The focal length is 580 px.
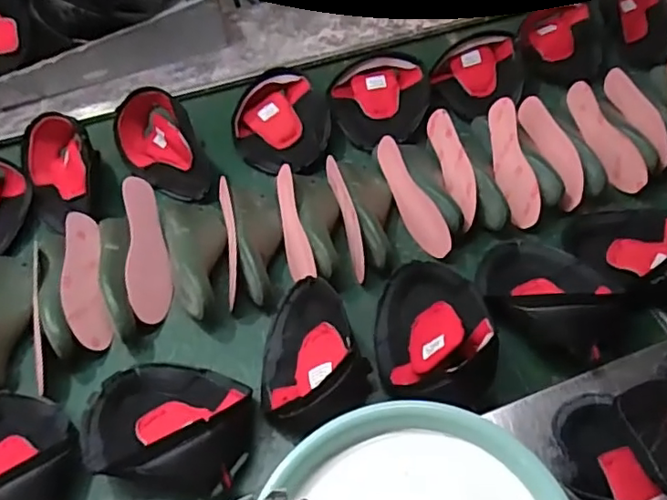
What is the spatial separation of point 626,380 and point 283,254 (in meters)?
0.51

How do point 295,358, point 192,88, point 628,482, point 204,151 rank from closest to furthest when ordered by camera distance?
1. point 628,482
2. point 295,358
3. point 204,151
4. point 192,88

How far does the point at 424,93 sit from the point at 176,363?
609 mm

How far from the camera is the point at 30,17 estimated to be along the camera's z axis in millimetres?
1099

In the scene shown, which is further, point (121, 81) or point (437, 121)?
point (121, 81)

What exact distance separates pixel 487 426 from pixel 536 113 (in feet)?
1.89

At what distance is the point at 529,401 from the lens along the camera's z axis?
28.05 inches

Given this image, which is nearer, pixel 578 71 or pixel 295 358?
pixel 295 358

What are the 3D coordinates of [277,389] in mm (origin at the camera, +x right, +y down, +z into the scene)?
(-71, 179, 760)

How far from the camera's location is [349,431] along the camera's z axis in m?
0.60

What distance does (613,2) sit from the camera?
1086mm

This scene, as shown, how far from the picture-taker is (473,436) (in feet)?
1.90

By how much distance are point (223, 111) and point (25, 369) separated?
505 mm

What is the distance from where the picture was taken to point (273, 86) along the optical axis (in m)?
1.04

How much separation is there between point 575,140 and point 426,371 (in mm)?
449

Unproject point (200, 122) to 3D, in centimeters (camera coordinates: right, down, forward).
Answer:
(-22.6, -21.8, 102.0)

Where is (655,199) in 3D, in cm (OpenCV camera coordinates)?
(51.4, -8.1, 89.8)

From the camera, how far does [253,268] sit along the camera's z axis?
32.48 inches

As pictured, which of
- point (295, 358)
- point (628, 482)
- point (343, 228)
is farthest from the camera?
point (343, 228)

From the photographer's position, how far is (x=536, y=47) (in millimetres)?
1084

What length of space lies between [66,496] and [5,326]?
0.867 ft

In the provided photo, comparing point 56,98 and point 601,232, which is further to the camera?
point 56,98

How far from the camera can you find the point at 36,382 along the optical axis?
829mm
